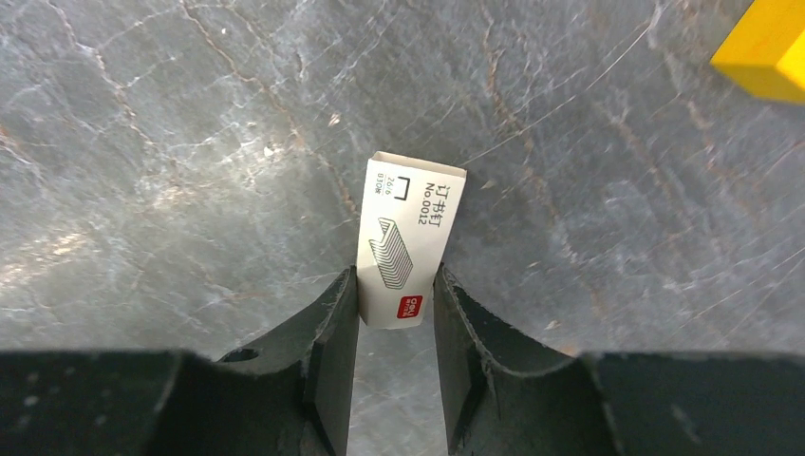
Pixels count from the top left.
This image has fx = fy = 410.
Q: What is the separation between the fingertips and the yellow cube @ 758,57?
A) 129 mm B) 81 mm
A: A)
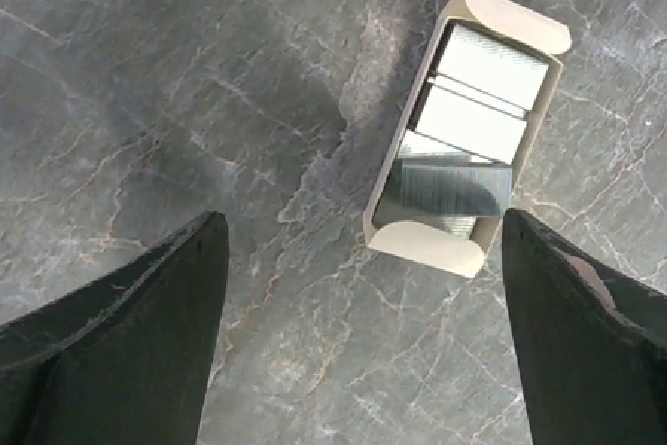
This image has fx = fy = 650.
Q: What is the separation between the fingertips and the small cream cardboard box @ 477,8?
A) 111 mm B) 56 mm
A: B)
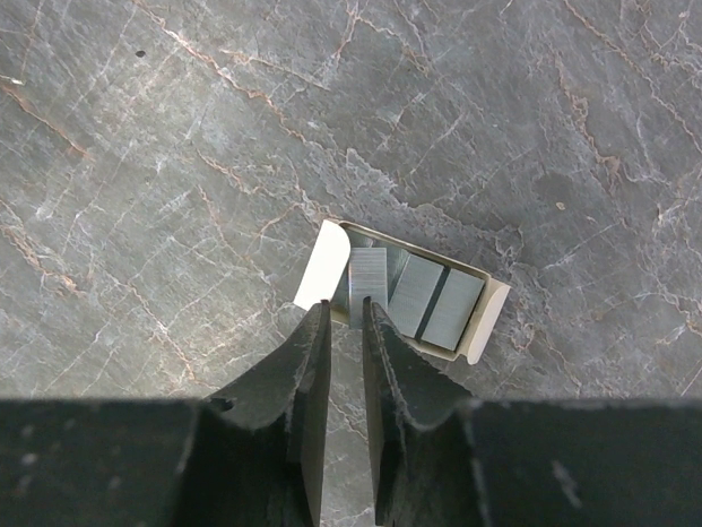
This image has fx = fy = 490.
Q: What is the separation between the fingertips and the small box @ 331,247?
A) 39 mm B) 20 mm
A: B)
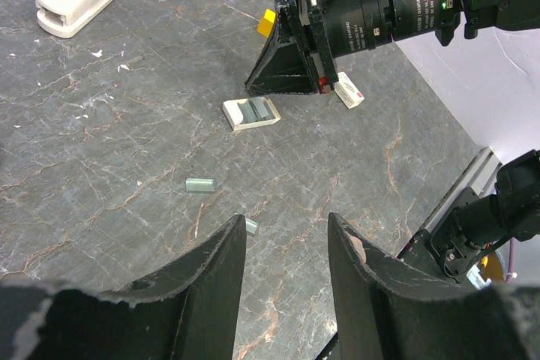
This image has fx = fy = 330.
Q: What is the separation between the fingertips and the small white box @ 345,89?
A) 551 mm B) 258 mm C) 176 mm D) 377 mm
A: D)
